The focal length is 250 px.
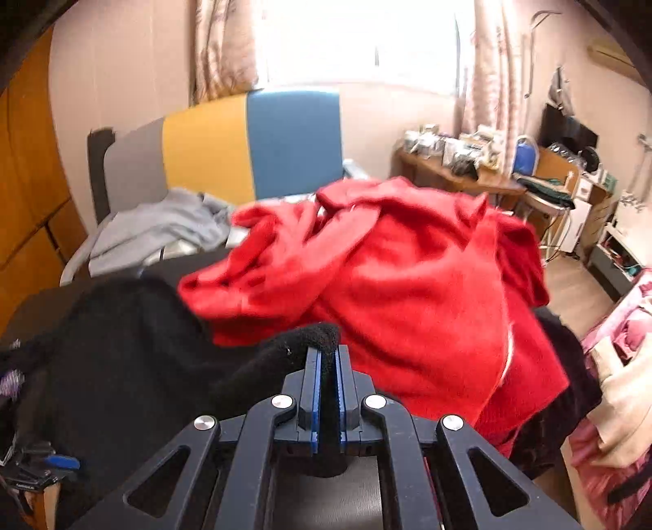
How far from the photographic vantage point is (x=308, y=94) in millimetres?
797

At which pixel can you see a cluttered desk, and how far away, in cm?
(460, 171), 87.5 cm

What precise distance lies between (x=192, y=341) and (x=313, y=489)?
28.0cm

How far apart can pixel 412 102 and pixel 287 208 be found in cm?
119.6

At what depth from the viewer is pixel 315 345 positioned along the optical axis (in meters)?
0.120

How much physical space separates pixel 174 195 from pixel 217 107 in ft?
1.318

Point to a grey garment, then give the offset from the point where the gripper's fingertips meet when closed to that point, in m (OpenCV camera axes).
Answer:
[155,232], offset (-0.603, -0.217, 0.595)

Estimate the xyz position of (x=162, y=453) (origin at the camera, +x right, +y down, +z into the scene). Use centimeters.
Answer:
(-4.8, 5.0, 4.9)

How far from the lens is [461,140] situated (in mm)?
959

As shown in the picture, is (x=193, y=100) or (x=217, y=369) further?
(x=193, y=100)

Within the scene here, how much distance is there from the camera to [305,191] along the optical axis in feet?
3.232

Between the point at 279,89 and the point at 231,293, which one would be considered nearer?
the point at 231,293

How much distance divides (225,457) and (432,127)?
4.852 feet

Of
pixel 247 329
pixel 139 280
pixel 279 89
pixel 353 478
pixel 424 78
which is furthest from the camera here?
pixel 424 78

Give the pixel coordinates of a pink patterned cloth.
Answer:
[634,329]

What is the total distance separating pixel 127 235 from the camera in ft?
2.345

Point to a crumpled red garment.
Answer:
[387,293]

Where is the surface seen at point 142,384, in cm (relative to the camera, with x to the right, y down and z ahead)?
(-28.6, 15.6, 29.0)

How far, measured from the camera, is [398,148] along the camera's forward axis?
3.943 ft

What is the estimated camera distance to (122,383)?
0.285m

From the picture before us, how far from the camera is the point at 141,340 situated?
348 millimetres
